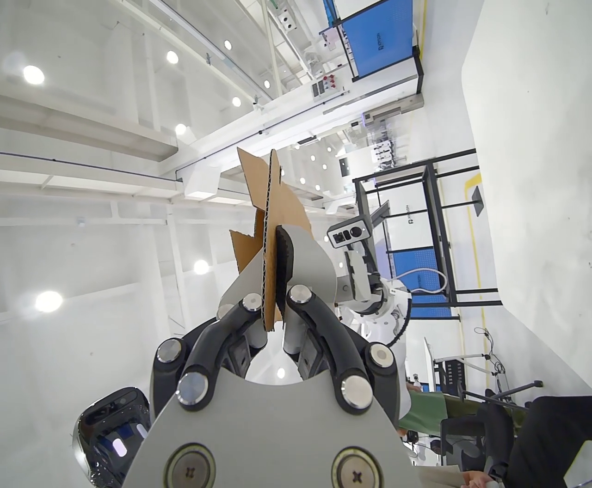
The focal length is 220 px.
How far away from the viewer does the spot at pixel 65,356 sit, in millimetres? I'd say 2464 mm.
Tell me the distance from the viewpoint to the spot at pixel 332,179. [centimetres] Roughly 617.4 cm.
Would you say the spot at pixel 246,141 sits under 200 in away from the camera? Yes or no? yes
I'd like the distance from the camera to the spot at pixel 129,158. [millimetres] Approximately 3306 mm.
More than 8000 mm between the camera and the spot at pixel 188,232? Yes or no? no
